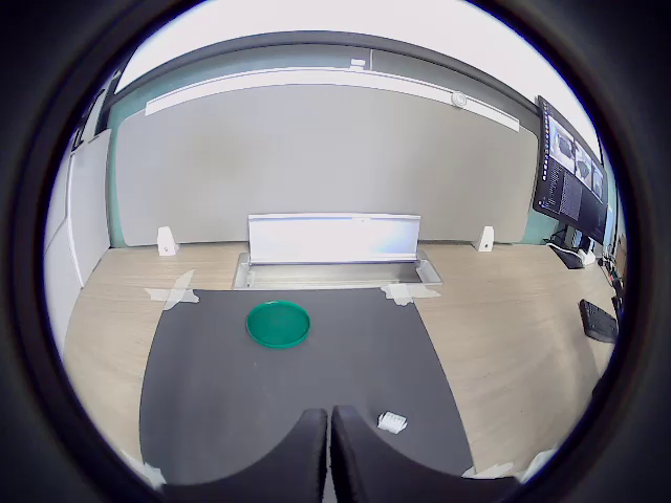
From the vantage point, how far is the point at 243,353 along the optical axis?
33.7 cm

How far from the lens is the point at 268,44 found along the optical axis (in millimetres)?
368

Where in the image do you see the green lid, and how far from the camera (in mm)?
[278,324], 386 mm

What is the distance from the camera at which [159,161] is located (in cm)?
41.6

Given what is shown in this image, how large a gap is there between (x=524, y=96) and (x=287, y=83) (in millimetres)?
565

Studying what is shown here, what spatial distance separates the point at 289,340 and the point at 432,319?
206 mm

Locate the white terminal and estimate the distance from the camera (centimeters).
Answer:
(390, 422), 25.3 centimeters

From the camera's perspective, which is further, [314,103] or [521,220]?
[521,220]

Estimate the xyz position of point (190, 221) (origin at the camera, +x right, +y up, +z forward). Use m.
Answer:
(-0.284, 0.073, 0.497)

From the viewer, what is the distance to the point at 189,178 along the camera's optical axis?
1.479ft

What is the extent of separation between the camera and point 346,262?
1.841 ft

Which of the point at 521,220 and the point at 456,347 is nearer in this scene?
the point at 456,347

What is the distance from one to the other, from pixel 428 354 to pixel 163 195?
1.736 ft

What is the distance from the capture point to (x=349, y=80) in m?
0.39

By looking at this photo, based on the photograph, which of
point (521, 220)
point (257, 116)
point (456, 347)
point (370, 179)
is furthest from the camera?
point (521, 220)

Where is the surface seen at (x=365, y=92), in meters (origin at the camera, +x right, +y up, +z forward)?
(0.045, 0.277, 0.411)

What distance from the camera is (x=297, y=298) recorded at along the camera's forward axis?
1.431 ft

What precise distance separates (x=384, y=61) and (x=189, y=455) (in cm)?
69.1

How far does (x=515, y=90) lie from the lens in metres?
0.41
